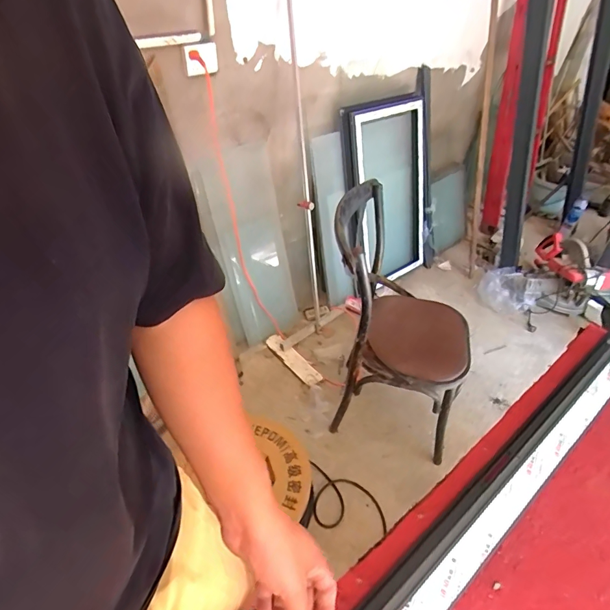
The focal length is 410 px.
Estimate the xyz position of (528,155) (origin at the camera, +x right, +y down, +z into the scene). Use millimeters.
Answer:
(1273, -852, 2317)

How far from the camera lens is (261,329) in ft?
6.14

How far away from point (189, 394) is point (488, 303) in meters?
1.98

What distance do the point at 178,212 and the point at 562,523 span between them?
0.65 m

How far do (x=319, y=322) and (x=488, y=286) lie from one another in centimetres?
90.4

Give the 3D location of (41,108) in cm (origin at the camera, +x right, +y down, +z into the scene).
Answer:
(-12.0, -8.9, 18.5)

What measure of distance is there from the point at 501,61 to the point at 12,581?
262.7 cm

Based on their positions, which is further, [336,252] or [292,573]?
[336,252]

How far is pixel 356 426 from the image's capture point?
1.61 metres

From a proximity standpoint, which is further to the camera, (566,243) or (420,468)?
(566,243)

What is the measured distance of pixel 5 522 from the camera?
0.638 feet

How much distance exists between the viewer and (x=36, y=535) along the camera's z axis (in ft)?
0.67

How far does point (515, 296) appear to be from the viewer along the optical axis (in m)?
2.04

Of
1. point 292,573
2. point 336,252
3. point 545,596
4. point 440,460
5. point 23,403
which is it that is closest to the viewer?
point 23,403

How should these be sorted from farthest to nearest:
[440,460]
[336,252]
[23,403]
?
[336,252] → [440,460] → [23,403]

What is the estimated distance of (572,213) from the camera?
230.3 cm

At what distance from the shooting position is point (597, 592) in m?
0.51

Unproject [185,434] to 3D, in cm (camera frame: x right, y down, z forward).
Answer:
(-11.9, 12.9, 40.7)

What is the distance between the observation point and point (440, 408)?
1317mm

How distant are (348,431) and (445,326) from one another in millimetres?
556

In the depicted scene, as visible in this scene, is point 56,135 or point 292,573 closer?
point 56,135

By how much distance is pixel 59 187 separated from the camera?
196 mm

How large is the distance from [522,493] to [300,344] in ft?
4.50
